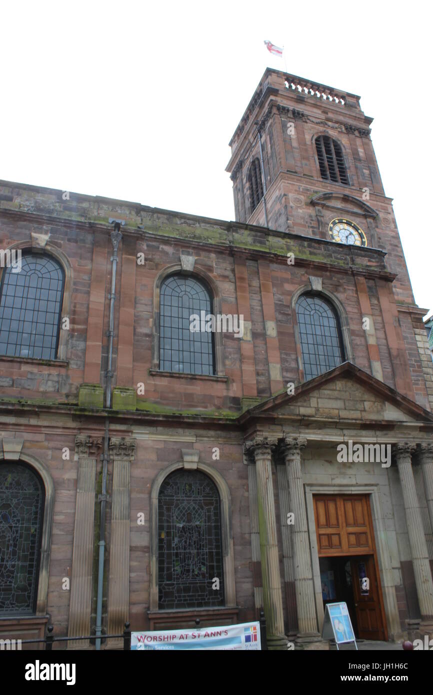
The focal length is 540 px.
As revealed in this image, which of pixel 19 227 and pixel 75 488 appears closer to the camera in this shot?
pixel 75 488

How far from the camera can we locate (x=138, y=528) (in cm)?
1378

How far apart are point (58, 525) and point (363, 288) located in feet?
42.8

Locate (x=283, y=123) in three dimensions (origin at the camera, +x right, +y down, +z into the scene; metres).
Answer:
(3.59, -12.02, 28.94)

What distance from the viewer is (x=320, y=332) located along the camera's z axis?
1867 cm

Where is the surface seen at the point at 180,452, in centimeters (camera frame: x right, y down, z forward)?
(-101, 291, 1495)

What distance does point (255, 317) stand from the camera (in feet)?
58.0

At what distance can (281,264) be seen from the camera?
18891mm

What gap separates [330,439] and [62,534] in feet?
25.0

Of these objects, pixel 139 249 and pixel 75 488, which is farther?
pixel 139 249

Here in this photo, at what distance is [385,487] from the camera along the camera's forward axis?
1641cm

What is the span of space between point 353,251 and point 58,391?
12.2 m

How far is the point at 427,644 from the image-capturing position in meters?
14.1

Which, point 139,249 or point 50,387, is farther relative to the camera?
point 139,249

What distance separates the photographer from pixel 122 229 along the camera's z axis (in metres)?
17.0

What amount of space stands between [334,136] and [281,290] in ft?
52.1

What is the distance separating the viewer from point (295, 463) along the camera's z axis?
48.3 feet

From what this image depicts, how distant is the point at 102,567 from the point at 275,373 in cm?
753

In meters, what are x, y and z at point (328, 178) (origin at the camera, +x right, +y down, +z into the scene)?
(5.86, -8.85, 28.25)

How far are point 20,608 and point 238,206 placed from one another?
25.7 metres

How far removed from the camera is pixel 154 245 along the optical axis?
17.5 metres
